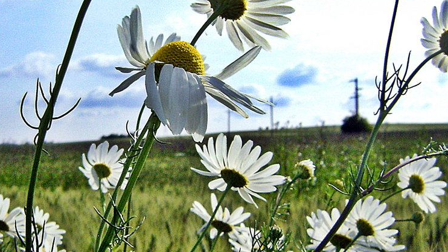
From the look of it, the yellow disc floret at [180, 56] is 8.0 inches from the camera.
From the look of it, the green flower stem at [34, 183] is 7.1 inches from the camera.
The 3D distance between the yellow disc floret at [180, 56] and the green flower stem at [34, 183] comes to 2.2 inches.
